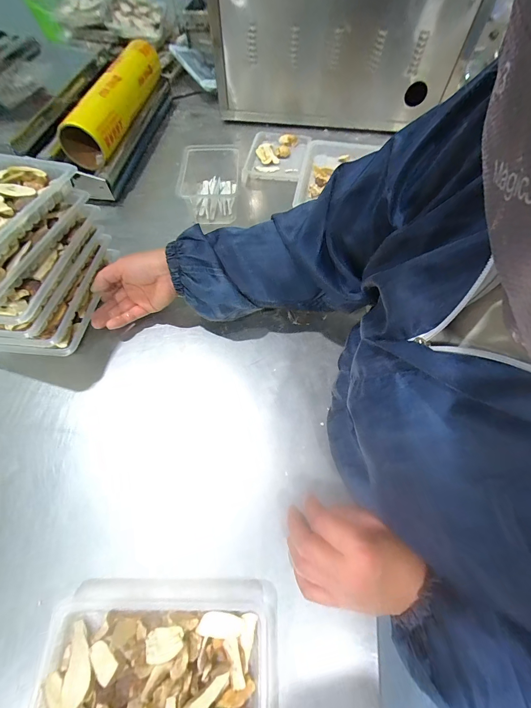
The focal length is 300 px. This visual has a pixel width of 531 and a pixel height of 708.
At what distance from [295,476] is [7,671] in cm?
33.0

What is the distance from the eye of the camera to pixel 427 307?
19.4cm

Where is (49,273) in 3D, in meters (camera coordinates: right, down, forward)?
(-0.268, -0.099, 0.368)

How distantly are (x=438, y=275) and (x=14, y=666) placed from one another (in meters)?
0.502

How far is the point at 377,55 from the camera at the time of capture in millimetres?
635

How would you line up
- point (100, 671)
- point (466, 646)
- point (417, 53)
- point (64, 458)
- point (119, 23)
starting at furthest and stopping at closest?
point (119, 23) > point (417, 53) > point (64, 458) > point (100, 671) > point (466, 646)

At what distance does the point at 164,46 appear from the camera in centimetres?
78.8

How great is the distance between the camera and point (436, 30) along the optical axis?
59.8 cm

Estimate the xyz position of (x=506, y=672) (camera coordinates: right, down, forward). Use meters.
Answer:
(0.185, 0.245, 0.228)

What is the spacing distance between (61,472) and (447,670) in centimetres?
43.8

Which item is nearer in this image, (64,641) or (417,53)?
(64,641)

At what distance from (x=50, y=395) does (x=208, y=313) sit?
24.7 centimetres

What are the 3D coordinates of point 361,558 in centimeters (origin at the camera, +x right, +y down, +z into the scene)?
(8.6, 18.5, 26.9)

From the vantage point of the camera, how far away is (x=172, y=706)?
0.857 feet

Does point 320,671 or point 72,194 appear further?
point 72,194

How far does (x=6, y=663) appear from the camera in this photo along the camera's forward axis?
28.5 centimetres

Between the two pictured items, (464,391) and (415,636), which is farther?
(415,636)

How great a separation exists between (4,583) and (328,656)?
344mm

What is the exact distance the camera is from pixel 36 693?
0.262 m

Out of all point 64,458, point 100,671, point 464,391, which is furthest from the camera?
point 64,458

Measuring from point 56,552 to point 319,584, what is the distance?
0.291 meters

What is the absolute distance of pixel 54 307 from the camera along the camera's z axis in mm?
392

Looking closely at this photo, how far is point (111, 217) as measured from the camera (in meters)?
0.582
